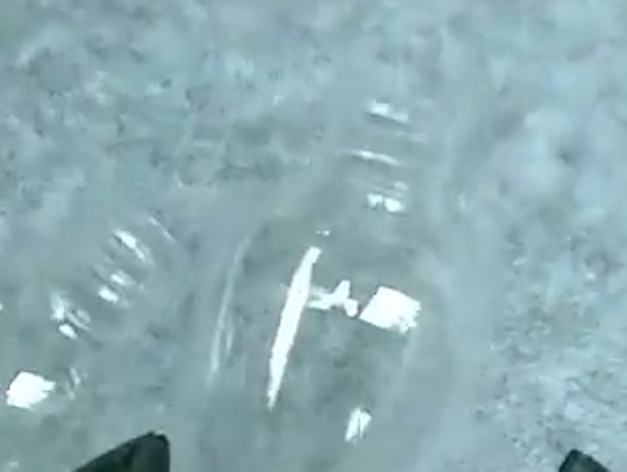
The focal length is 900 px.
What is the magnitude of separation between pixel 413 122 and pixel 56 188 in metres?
0.057

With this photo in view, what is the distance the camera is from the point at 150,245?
14.5 centimetres

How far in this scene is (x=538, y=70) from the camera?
0.455 feet

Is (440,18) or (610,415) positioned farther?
(610,415)

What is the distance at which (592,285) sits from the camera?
150 millimetres

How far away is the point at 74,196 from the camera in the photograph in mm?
142

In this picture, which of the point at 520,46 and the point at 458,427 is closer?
the point at 520,46

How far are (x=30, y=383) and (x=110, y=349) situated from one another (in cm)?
1.6

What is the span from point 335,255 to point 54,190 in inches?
1.83

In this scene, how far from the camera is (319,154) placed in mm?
141

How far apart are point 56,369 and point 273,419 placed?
39 millimetres

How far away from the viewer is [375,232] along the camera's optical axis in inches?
5.74

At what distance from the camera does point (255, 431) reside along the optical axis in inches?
6.20

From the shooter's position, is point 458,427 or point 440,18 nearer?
point 440,18

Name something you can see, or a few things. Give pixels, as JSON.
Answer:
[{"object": "clear plastic bottle", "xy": [317, 335]}]

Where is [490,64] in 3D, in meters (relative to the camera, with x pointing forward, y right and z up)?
(0.138, 0.026, 0.025)

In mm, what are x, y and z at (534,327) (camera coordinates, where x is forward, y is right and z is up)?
(153, 37, -15)

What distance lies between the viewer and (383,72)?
0.137m
